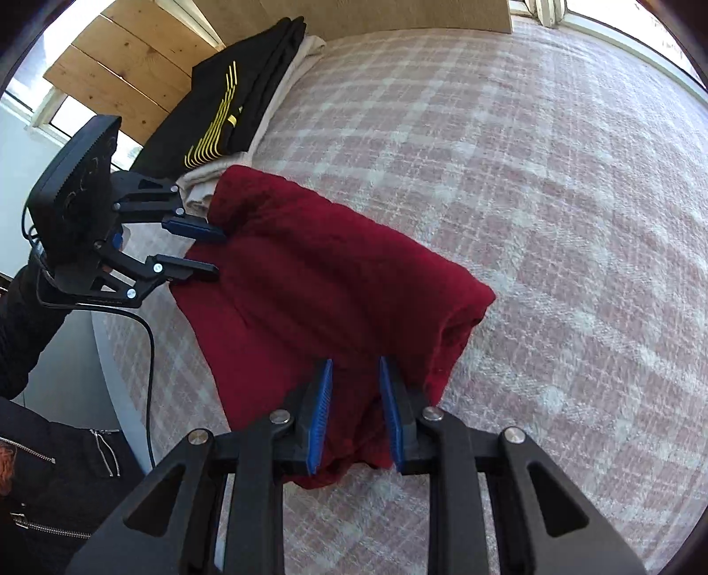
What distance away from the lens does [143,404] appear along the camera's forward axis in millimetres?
268

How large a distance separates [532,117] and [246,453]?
262 millimetres

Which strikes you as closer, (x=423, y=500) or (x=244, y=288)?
(x=423, y=500)

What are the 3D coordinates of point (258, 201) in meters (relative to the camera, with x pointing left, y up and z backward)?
(0.070, 0.066, -0.179)

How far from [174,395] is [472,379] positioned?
28.5 centimetres

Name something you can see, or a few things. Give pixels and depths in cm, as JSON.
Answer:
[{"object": "garment", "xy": [318, 283], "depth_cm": 14.2}]

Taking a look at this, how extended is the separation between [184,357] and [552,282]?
0.32 meters

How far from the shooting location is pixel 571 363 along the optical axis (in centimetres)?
9.8

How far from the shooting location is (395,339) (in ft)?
0.38

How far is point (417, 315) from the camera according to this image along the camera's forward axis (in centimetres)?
10.8

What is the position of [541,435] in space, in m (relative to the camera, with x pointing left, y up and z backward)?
(-0.089, -0.068, -0.094)

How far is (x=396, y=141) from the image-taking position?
7.82 inches

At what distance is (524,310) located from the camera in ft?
0.39

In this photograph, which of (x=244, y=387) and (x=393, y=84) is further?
(x=393, y=84)

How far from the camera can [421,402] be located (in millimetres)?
83

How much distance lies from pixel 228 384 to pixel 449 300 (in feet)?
0.42

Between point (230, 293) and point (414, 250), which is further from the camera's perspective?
point (230, 293)

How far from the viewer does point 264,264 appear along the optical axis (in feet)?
0.52
